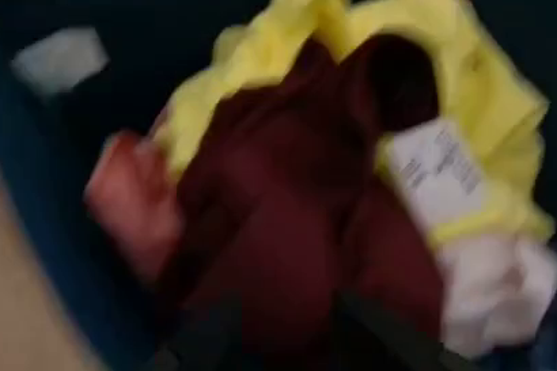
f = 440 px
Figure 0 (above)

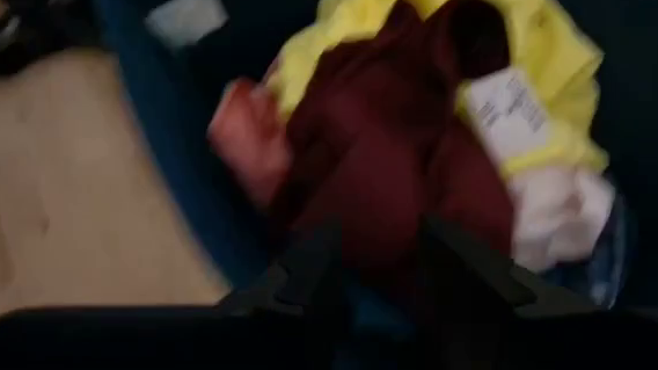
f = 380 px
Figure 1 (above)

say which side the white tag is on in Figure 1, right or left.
Left
